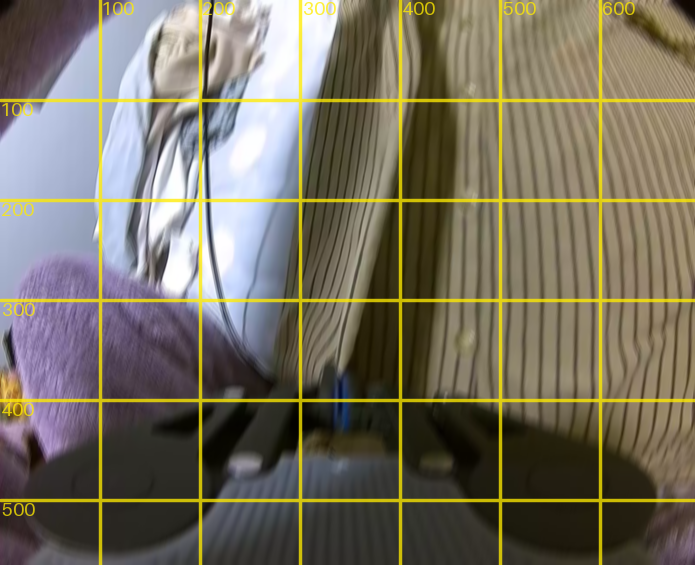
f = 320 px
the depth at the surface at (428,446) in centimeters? 6.1 centimetres
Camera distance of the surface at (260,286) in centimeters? 32.5 centimetres
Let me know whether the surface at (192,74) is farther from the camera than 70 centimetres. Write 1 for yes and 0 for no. 0
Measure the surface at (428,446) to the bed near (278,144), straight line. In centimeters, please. 37.5 centimetres
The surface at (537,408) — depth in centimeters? 15.8 centimetres
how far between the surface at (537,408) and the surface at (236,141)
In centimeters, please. 47.4 centimetres
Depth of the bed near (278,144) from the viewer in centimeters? 35.4 centimetres
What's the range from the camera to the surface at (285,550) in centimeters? 3.5 centimetres
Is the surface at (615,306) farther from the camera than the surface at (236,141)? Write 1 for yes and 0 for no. 0
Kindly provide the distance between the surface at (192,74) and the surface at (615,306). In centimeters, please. 57.6 centimetres
